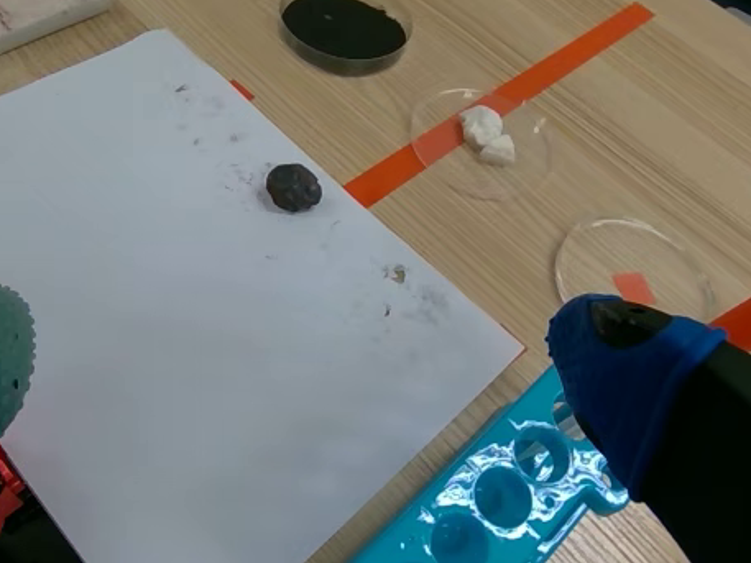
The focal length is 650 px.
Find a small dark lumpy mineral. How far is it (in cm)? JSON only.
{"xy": [294, 187], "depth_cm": 33.7}
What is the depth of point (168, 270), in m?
0.321
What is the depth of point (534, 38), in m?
0.459
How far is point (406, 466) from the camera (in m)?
0.289
